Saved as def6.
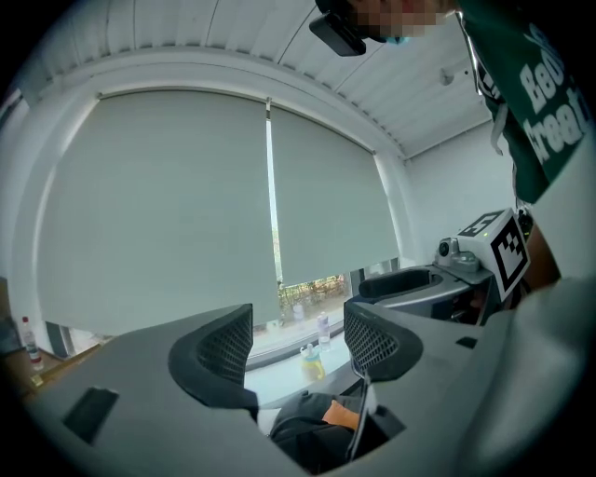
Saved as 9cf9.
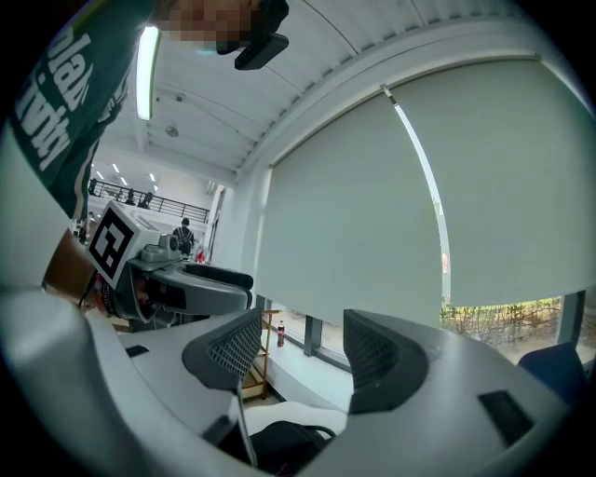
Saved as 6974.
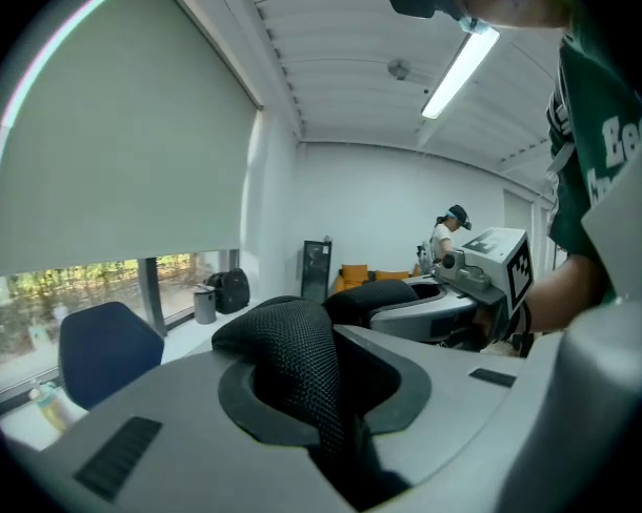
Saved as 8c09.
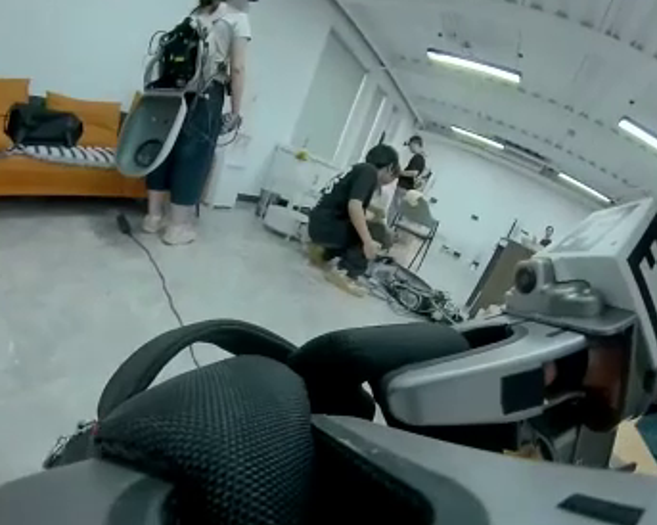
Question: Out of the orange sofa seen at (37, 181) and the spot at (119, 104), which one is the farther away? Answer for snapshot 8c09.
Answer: spot at (119, 104)

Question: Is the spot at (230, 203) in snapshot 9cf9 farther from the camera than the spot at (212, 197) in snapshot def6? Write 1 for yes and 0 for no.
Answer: 1

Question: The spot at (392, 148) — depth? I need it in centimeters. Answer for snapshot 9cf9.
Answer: 78.7

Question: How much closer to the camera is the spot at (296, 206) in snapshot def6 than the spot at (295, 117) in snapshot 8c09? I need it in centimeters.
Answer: 294.1

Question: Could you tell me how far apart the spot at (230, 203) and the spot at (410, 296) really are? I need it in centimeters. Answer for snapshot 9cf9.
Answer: 327.3

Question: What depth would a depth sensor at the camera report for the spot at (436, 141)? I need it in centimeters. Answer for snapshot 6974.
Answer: 222.5

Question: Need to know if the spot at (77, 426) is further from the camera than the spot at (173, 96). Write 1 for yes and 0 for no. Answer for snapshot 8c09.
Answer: 0

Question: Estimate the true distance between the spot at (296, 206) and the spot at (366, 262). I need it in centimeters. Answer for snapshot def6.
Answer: 93.4

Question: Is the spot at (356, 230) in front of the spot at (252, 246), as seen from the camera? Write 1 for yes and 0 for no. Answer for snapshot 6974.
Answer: 0

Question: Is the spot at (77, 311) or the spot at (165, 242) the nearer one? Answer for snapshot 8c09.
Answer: spot at (77, 311)

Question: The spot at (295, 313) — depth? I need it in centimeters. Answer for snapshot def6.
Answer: 112.2

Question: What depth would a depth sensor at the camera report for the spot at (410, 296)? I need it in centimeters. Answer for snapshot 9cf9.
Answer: 57.3

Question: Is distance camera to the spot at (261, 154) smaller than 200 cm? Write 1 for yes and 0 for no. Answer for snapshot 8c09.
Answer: 0

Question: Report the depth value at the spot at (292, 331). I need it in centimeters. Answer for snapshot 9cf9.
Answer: 136.0

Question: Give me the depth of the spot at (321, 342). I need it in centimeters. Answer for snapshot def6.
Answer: 89.9

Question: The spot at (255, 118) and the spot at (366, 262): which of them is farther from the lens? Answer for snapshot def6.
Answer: spot at (366, 262)

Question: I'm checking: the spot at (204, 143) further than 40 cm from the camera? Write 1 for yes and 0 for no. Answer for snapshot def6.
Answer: 1

